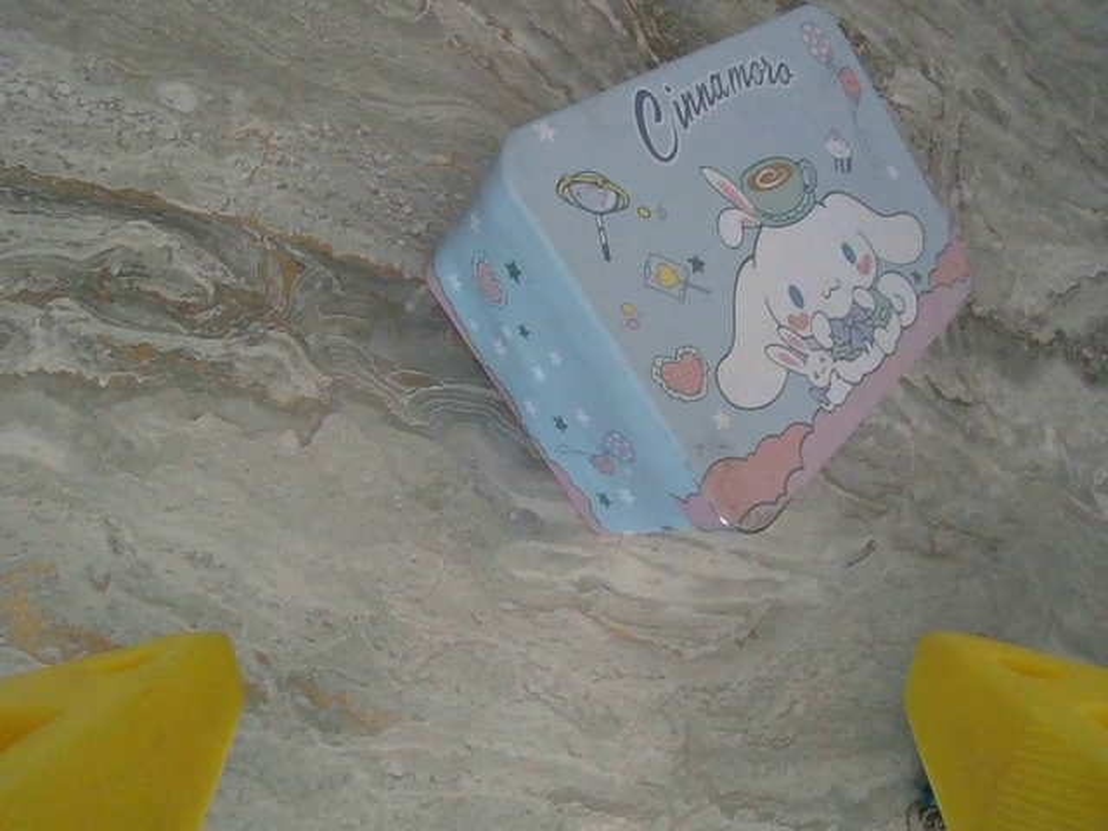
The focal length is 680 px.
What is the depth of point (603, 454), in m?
0.213
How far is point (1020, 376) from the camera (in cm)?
40.9
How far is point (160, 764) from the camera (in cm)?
7.7
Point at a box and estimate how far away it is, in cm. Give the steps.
Position in the image: (693, 295)
Edges: (598, 95), (821, 467)
Apparent span = √((821 - 598)² + (467 - 95)²) = 434 px
Physical span ≈ 12.8 cm
Distance = focal length × physical span / apparent span = 680 × 12.8 / 434 = 20.1 cm
